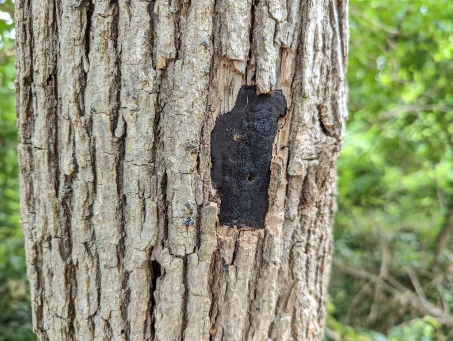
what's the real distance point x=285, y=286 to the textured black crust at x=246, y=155 around 5.0 inches
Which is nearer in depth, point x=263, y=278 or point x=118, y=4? point x=118, y=4
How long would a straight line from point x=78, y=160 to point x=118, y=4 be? around 4.7 inches
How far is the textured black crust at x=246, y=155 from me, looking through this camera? around 12.2 inches
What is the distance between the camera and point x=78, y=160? around 12.0 inches
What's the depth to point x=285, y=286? around 13.8 inches
